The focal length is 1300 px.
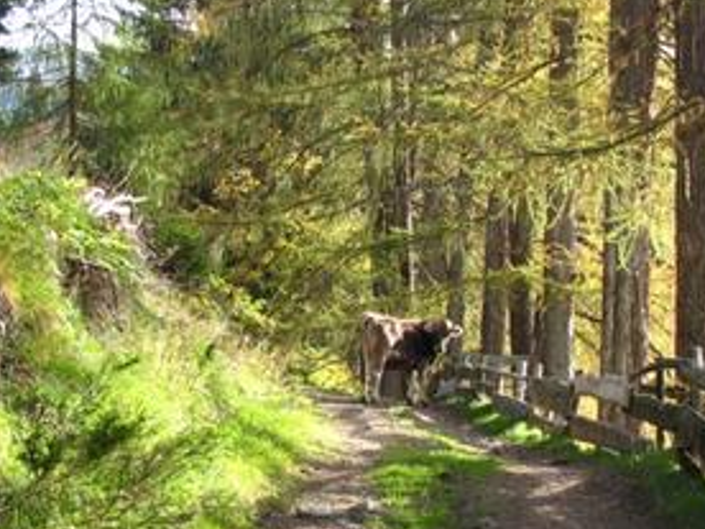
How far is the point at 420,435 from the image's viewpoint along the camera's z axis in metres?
18.5

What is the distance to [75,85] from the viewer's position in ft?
95.5

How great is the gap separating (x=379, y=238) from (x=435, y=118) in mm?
2944

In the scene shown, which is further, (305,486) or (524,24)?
(524,24)

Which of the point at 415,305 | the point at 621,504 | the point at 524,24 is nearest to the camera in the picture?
the point at 621,504

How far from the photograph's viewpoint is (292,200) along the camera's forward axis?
2025cm

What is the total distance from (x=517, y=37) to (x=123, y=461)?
11.6m

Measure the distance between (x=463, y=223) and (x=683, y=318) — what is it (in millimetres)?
5975

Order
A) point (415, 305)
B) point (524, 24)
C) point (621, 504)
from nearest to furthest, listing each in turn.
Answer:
1. point (621, 504)
2. point (524, 24)
3. point (415, 305)

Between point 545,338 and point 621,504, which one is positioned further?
point 545,338

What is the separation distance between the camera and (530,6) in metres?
17.8

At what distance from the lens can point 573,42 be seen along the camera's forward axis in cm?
1834

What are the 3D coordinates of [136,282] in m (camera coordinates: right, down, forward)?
(-2.34, 0.20, 13.98)

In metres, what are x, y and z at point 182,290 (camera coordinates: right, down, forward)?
(-2.84, 0.43, 21.58)

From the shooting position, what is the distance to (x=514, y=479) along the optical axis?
13.9 meters

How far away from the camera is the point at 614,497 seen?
12.3m

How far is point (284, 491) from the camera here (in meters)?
12.5

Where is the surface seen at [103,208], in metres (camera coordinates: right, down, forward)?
(-2.65, -0.60, 13.74)

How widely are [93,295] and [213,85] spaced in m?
8.46

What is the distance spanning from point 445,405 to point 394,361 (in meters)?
1.72

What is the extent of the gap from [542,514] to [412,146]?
832cm

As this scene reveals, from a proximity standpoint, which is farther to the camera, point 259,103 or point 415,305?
point 415,305

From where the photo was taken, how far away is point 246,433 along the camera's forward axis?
44.9ft
